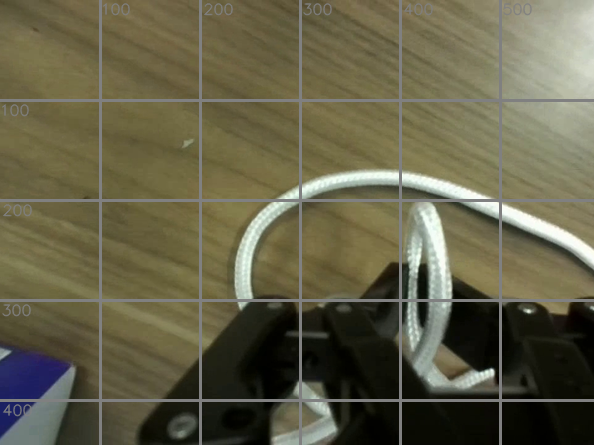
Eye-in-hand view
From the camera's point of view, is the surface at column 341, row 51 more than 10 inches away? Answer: no
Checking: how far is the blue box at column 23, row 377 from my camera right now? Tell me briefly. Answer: 6.8 inches or so.
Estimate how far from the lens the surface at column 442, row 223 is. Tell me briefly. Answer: Looks like 7.2 inches.
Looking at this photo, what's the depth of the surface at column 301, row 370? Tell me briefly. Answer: Depth: 4.2 inches.
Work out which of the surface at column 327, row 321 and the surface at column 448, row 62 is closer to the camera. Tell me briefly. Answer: the surface at column 327, row 321
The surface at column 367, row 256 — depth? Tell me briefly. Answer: Approximately 7.4 inches.
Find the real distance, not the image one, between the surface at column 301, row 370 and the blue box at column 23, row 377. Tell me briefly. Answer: They're about 4.8 inches apart.
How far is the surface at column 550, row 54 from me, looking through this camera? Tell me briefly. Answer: Roughly 6.7 inches.
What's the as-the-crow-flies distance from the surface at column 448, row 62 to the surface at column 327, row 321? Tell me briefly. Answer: Roughly 4.5 inches.
